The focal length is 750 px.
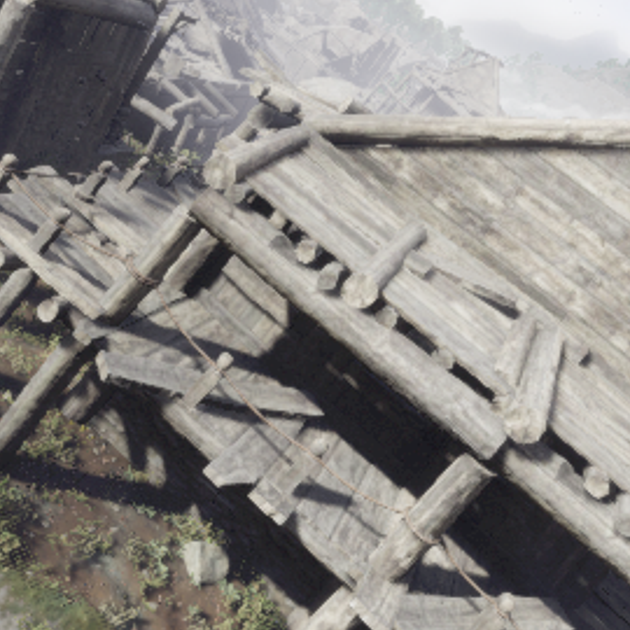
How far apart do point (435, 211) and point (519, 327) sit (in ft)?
6.86

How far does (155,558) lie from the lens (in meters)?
11.2

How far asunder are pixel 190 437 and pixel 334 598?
8.37 ft

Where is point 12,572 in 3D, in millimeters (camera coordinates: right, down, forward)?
(-3795, 3152, 9520)

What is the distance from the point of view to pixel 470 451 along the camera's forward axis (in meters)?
8.74

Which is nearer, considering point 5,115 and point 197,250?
point 197,250

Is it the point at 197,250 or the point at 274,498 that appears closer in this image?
the point at 274,498

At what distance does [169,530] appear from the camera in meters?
11.8

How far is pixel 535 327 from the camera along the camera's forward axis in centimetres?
1024

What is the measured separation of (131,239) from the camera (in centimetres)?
1164

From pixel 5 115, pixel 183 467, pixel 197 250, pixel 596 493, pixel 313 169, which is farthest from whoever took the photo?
pixel 5 115

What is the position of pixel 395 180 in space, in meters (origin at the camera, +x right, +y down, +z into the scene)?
(1.16, -2.03, 10.95)

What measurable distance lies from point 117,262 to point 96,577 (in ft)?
14.4

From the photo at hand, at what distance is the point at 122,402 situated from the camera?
12182 mm

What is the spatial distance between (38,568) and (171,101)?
94.6 ft

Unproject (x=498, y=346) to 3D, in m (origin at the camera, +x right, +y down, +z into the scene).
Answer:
(2.20, 0.32, 9.44)

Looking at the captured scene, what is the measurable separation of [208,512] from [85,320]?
13.7ft

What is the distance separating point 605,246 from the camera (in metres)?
10.3

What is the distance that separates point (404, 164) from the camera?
10860 millimetres

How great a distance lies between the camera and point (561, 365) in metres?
10.1

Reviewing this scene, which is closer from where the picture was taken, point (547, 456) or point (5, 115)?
point (547, 456)

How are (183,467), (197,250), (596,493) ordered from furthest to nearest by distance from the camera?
(183,467), (197,250), (596,493)

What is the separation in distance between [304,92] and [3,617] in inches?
486
